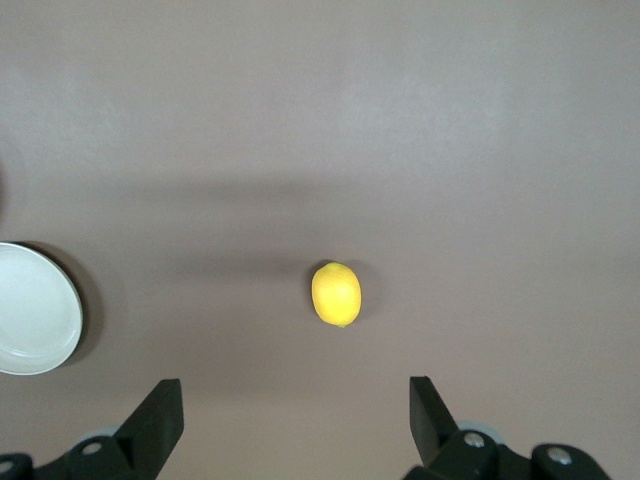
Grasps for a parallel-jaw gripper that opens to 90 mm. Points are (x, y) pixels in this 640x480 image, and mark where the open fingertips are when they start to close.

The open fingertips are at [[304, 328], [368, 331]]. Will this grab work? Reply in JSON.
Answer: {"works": false, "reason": "misses"}

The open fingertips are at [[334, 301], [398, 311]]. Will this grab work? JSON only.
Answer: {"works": false, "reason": "finger_hits_object"}

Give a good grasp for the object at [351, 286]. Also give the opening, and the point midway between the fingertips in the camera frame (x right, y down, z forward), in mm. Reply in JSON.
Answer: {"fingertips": [[305, 294], [368, 292]], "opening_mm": 81, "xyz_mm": [19, 67, 503]}

